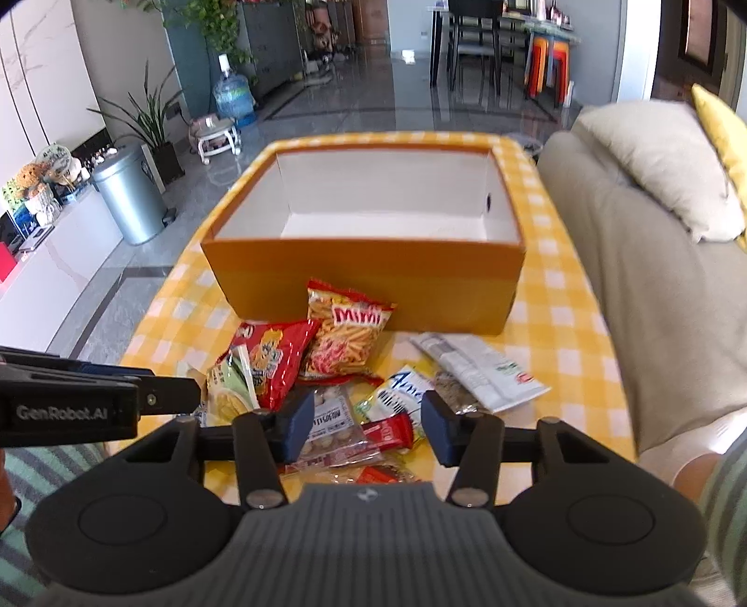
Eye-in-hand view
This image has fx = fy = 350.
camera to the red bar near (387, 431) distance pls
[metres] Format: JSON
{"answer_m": 0.267}
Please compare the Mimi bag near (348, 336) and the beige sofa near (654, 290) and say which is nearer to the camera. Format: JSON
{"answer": "Mimi bag"}
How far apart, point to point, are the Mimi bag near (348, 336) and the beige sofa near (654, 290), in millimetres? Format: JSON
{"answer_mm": 479}
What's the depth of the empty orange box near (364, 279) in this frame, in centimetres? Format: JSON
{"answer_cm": 30.9}
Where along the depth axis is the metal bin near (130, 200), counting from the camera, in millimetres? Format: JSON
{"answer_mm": 1143}
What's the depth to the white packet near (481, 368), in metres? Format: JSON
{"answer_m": 0.278}
